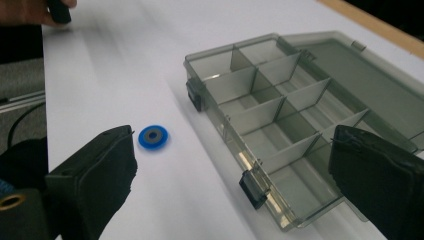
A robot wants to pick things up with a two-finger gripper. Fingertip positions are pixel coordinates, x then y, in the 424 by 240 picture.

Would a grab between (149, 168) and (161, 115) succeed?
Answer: Yes

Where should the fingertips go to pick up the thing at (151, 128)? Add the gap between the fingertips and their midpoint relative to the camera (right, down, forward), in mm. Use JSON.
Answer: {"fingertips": [[128, 147], [178, 131]], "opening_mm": 51, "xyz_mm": [-58, 20, 221]}

